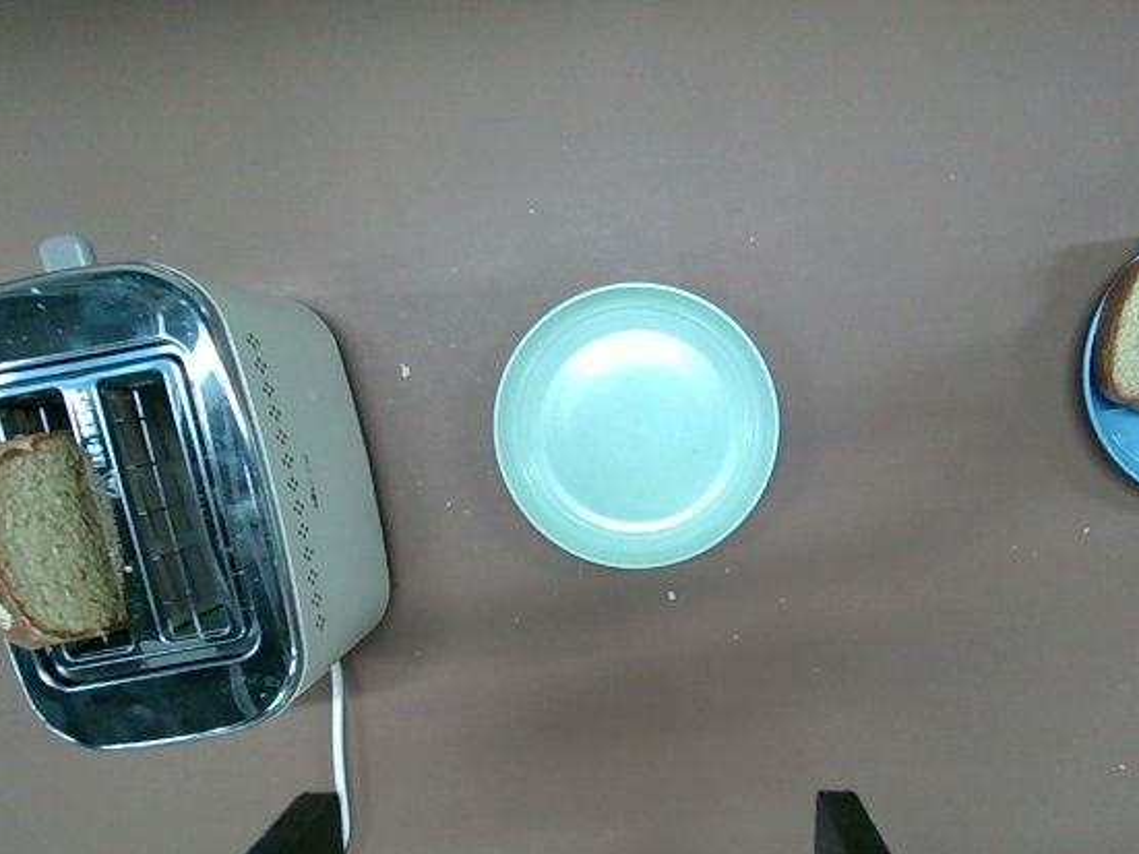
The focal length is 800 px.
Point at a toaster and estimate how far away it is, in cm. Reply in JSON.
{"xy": [275, 478], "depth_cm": 41.9}
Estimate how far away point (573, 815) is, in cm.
62.7
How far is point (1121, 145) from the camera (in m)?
0.56
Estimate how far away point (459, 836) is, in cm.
62.9
